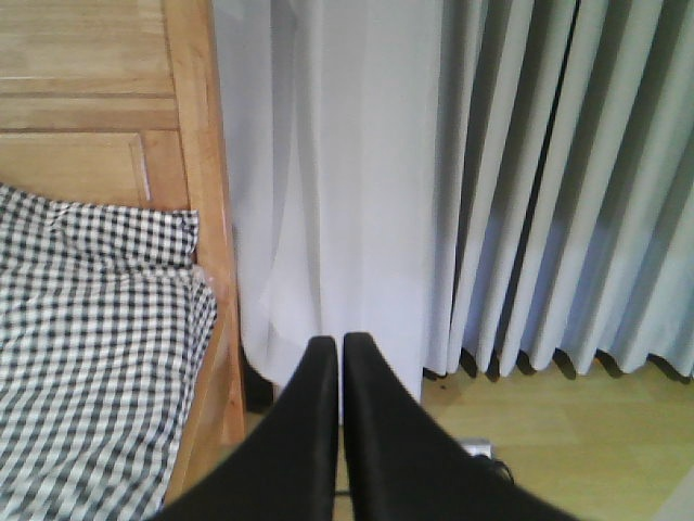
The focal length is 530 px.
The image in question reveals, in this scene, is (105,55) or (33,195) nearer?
(105,55)

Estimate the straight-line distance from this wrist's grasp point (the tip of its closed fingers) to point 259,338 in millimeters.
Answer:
1035

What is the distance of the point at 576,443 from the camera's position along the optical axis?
1.281 meters

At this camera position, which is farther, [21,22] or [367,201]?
[367,201]

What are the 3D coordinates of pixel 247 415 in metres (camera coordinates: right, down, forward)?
(-0.212, 0.434, 1.315)

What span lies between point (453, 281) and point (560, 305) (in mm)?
285

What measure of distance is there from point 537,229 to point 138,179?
2.798ft

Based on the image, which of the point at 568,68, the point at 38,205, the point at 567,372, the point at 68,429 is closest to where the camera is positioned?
the point at 68,429

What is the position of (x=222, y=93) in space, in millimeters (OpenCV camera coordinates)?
(-206, -265, 992)

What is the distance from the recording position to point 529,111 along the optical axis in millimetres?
1120

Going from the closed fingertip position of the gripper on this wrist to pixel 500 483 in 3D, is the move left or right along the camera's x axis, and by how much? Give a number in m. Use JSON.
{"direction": "right", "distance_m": 0.020}

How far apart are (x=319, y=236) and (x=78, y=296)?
1.422ft

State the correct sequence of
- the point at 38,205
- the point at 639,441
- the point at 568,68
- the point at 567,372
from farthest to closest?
the point at 567,372 → the point at 639,441 → the point at 568,68 → the point at 38,205

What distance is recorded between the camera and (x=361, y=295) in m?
1.134

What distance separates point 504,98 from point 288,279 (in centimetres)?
57.3

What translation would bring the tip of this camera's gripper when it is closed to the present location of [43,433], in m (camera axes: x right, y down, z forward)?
(-0.326, 0.190, 0.486)

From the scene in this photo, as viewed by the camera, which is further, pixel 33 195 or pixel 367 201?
pixel 367 201

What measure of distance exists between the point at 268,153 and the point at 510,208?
1.836 feet

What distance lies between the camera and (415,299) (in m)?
1.147

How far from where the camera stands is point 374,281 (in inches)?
44.50

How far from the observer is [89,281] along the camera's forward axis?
82.8 cm

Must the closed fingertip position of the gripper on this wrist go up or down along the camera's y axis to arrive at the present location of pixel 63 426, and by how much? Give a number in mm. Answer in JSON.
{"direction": "down", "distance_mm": 186}

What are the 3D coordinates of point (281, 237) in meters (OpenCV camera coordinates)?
(-0.109, -0.001, 1.097)

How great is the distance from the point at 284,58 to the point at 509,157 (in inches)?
21.30

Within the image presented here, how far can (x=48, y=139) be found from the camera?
89.9 cm

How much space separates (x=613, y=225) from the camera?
4.170ft

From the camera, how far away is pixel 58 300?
779mm
